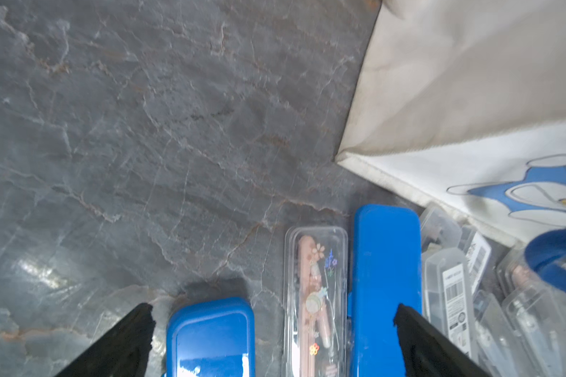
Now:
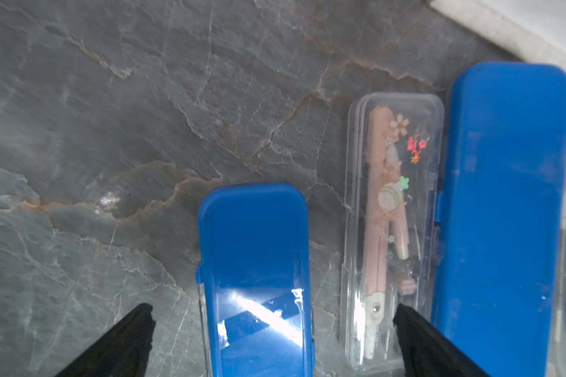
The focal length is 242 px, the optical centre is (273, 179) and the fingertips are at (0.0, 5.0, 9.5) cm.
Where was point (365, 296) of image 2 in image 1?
out of view
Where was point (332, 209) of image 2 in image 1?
[273, 310]
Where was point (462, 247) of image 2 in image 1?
[365, 336]
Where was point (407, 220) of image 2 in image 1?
[328, 318]
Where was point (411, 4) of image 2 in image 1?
[325, 162]
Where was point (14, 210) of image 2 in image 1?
out of view
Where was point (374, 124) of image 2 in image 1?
[301, 250]
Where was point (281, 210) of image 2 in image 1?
[233, 321]
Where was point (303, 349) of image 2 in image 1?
out of view
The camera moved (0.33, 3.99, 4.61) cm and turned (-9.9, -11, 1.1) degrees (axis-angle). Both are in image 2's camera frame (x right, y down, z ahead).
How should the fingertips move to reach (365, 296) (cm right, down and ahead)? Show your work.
Same point in image 1: out of view, so can't triangulate
Estimated depth ≈ 12.8 cm
Right of the camera ≈ 4.8 cm
Down from the camera ≈ 5.8 cm
Offset = (right, down, depth) - fingertips = (4.8, 5.8, 12.8) - (0.0, 5.0, 9.5) = (4.8, 0.8, 3.3) cm
Between the fingers? no
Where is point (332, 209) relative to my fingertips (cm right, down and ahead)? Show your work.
Same point in image 1: (273, 310)
Lens distortion: small, but non-square pixels can throw off triangulation
Estimated depth ≈ 13.0 cm
Right of the camera = (x - centre x) · depth / focal length = (332 - 273) · 13.0 / 242 = 3.2 cm
Down from the camera = (y - centre y) · depth / focal length = (209 - 179) · 13.0 / 242 = 1.6 cm
Offset = (right, down, depth) - fingertips = (3.2, 1.6, 13.0) - (0.0, 5.0, 9.5) = (3.2, -3.4, 3.5) cm
Between the fingers? no
